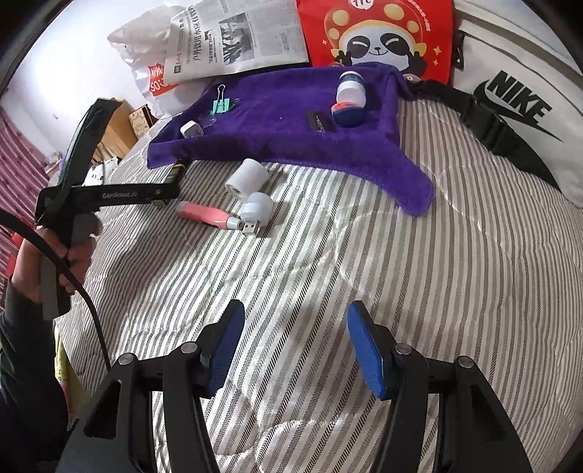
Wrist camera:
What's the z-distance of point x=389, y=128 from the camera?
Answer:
15.8 centimeters.
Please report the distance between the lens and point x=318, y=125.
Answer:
21.4 centimeters.
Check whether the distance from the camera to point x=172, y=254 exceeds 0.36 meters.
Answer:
No.
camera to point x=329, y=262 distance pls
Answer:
15.5 centimeters.
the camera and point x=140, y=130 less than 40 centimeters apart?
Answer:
No.
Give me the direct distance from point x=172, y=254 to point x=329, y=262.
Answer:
14.9 centimeters.
